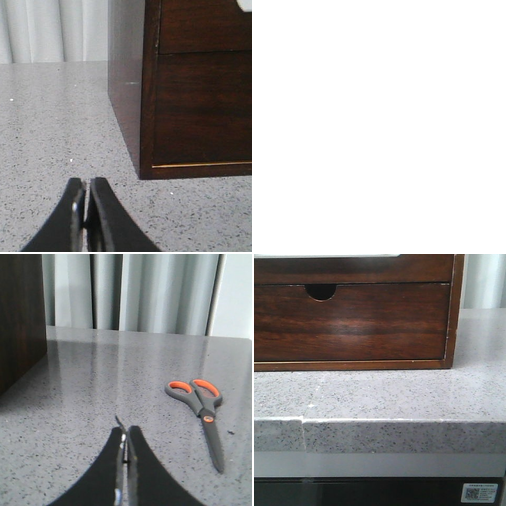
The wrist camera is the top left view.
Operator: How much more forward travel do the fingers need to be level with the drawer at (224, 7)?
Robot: ~16.1 centimeters
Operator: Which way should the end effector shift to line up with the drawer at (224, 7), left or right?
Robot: right
